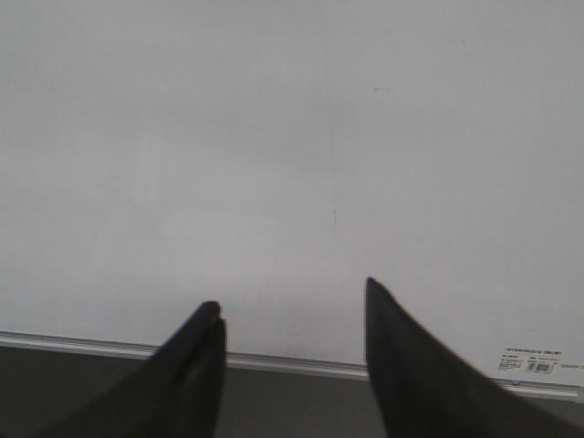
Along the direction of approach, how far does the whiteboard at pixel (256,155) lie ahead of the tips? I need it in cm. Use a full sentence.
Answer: Along the gripper's pointing direction, the whiteboard at pixel (256,155) lies ahead of the fingertips by 20.6 centimeters.
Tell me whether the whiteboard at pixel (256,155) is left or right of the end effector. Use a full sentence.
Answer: In this image, the whiteboard at pixel (256,155) sits on the gripper's left.
